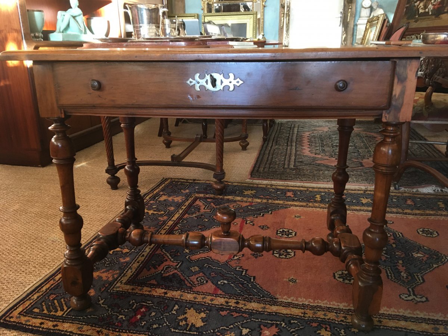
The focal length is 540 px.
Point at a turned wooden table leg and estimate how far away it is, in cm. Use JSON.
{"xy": [375, 231], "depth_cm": 159.1}
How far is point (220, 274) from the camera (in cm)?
193.4
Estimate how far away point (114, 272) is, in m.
1.945
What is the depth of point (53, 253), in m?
2.093
